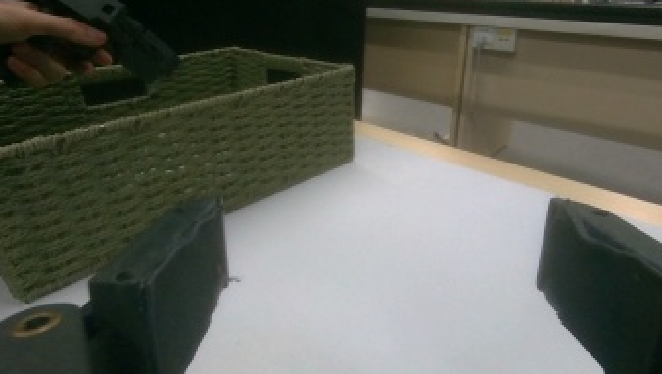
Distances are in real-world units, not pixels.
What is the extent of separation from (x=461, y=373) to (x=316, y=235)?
0.605 feet

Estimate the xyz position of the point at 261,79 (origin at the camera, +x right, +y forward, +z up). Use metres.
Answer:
(-0.101, 0.627, 0.157)

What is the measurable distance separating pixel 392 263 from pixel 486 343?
0.344 feet

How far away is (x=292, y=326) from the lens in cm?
30.3

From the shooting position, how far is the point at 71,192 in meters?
0.336

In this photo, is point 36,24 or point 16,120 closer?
point 36,24

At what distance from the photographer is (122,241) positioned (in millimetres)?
373

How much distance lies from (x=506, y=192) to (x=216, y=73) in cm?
44.2

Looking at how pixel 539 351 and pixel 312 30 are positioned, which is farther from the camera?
pixel 312 30

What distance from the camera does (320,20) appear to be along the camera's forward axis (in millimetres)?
888

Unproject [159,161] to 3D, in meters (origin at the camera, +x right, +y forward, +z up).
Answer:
(-0.150, 0.379, 0.022)

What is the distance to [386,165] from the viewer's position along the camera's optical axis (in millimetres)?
546

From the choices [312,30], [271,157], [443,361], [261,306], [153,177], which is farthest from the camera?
[312,30]

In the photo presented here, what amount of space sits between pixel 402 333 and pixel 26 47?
15.09 inches

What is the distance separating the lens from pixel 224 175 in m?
0.428

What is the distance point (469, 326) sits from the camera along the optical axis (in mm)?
297

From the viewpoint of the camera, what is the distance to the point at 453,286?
13.15 inches
